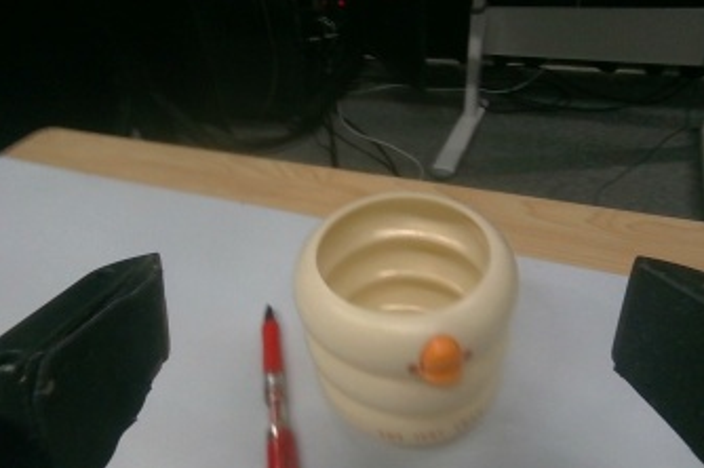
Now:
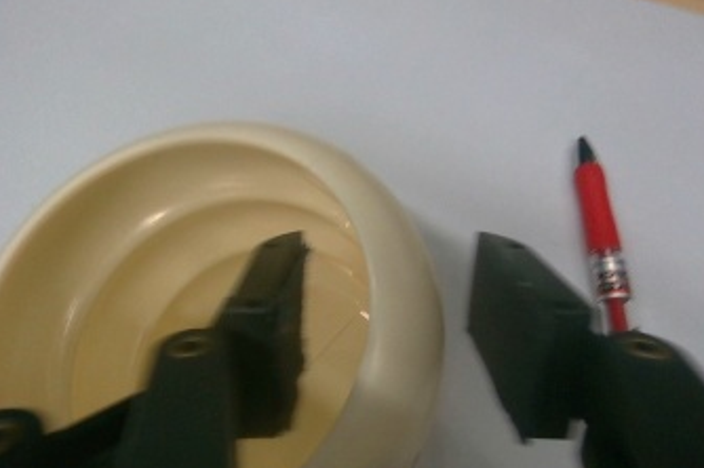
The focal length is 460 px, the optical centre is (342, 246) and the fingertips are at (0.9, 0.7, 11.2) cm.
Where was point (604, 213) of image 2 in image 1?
[274, 349]
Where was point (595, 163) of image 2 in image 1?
[273, 320]
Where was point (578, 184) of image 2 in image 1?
[263, 331]
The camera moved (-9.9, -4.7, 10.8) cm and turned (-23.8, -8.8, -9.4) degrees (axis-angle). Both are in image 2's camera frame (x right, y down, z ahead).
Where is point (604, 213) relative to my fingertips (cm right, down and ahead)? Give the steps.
Same point in image 1: (274, 349)
Lens distortion: small
Corrected for the turn = (274, 349) rotated by (23.8, 8.8, 9.4) degrees = (346, 149)
Shift in x = 346 − 604 = -258 px
Pixels from centre = 346 − 342 = 4 px
Depth = (focal length × move right − pixels from centre × move ahead) / shift = (460 × (-9.9) − 4 × 10.8) / (-258) = (-4554 − 43.2) / (-258) = -4597.2 / (-258) = 17.8 cm
Right of the camera = (x − centre x) × depth / focal length = (604 − 342) × 17.8 / 460 = 10.1 cm
Down from the camera = (y − centre y) × depth / focal length = (213 − 246) × 17.8 / 460 = -1.3 cm
From the fingertips = (right, down, depth) − fingertips = (10.1, -1.3, 17.8) − (0.9, 0.7, 11.2) = (9.2, -2.0, 6.6) cm
If I closed now, would that point be between the fingertips? no
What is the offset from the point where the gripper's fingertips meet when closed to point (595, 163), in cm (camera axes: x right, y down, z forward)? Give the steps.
Same point in image 1: (273, 320)
Lens distortion: small
Corrected for the turn = (273, 320) rotated by (23.8, 8.8, 9.4) degrees = (349, 120)
Shift in x = 349 − 595 = -246 px
Pixels from centre = 349 − 342 = 7 px
Depth = (focal length × move right − pixels from centre × move ahead) / shift = (460 × (-9.9) − 7 × 10.8) / (-246) = (-4554 − 75.6) / (-246) = -4629.6 / (-246) = 18.8 cm
Right of the camera = (x − centre x) × depth / focal length = (595 − 342) × 18.8 / 460 = 10.3 cm
Down from the camera = (y − centre y) × depth / focal length = (163 − 246) × 18.8 / 460 = -3.4 cm
From the fingertips = (right, down, depth) − fingertips = (10.3, -3.4, 18.8) − (0.9, 0.7, 11.2) = (9.4, -4.1, 7.6) cm
If I closed now, would that point be between the fingertips? no
